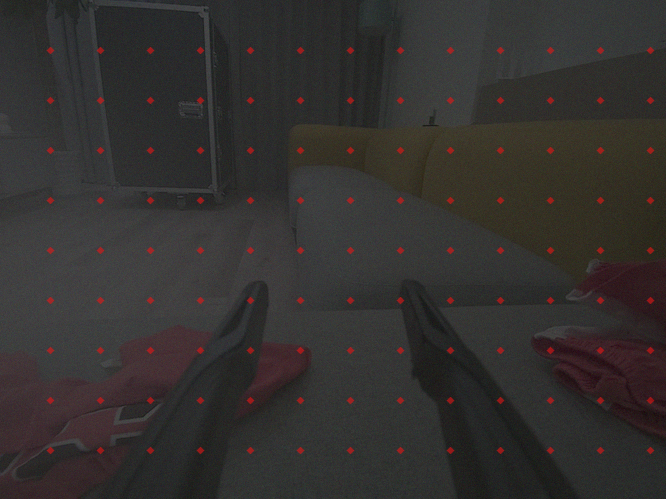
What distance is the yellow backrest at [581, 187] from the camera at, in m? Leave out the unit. 0.78
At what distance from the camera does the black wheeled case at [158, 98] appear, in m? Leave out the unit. 2.22
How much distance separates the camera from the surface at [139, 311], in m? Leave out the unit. 1.11
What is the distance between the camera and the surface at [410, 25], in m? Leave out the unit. 2.72
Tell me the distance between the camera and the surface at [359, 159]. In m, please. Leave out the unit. 2.76
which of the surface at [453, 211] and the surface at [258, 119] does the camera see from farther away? surface at [258, 119]
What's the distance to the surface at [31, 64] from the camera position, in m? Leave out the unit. 2.55
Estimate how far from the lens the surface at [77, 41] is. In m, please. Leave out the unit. 2.90
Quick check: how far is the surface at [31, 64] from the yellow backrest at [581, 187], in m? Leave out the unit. 3.62
